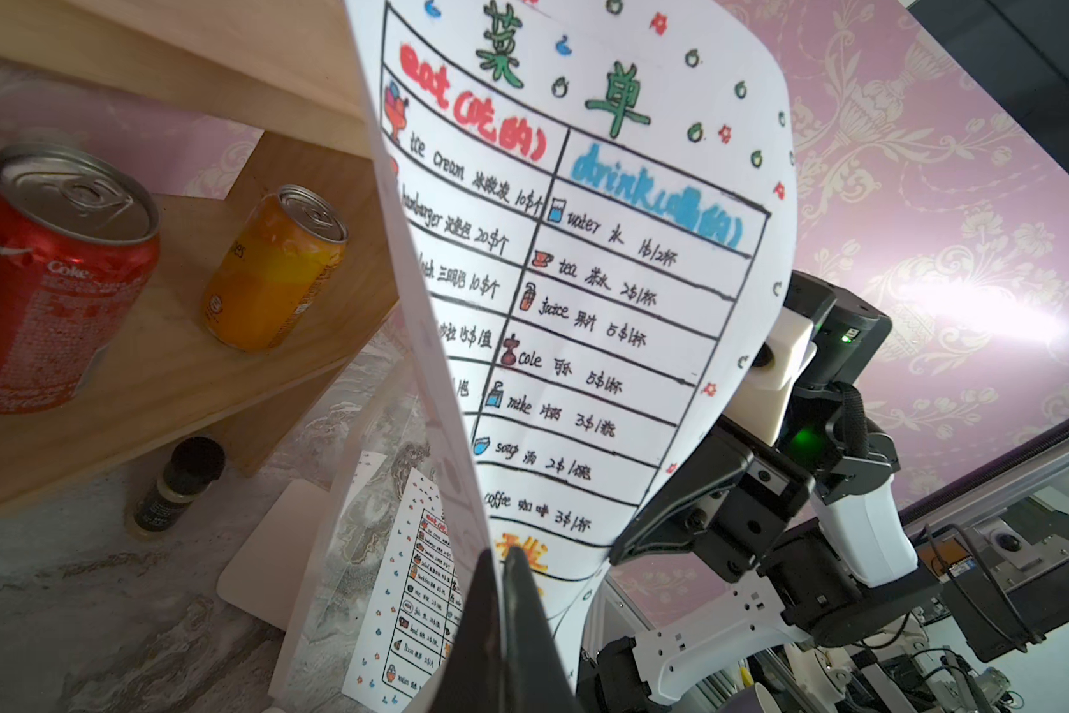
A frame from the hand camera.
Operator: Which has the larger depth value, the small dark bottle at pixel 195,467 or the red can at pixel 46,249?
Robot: small dark bottle
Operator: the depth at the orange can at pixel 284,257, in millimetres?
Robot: 290
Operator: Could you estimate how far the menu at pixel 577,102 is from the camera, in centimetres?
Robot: 12.7
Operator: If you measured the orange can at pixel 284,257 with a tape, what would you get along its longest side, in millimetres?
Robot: 122
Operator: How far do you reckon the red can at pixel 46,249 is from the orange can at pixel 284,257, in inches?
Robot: 5.1
